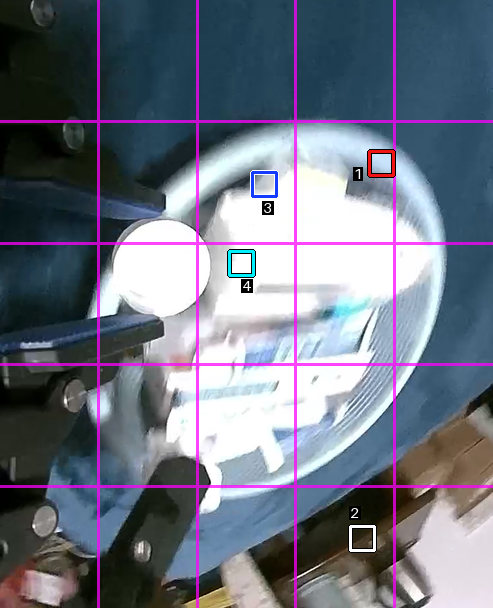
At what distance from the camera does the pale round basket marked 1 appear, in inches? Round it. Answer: 9 inches
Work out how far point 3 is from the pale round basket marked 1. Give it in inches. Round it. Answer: 3 inches
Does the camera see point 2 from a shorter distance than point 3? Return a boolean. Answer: false
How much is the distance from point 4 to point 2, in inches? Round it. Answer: 48 inches
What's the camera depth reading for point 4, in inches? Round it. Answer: 7 inches
